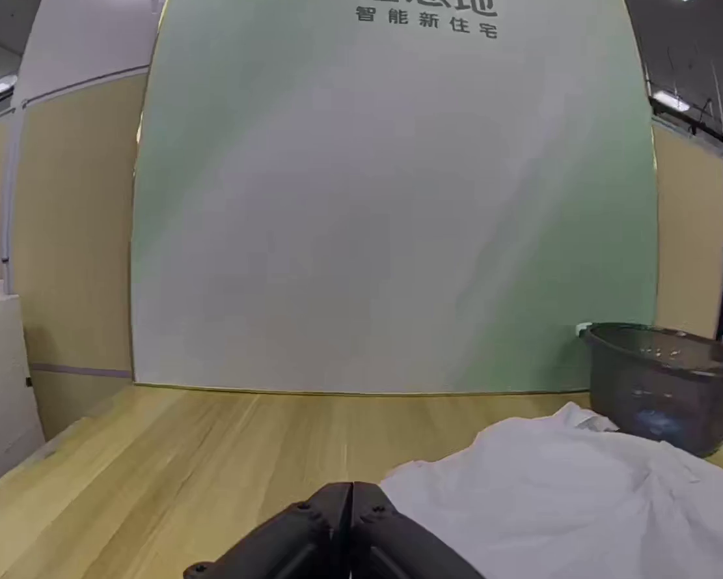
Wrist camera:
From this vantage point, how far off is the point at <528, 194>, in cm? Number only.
66.4
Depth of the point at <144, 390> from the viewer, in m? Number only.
0.611
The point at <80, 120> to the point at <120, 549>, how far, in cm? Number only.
82.5
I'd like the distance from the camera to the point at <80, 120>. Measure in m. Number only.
0.609
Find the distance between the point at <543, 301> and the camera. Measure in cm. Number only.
67.7
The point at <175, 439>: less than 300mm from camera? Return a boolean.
False
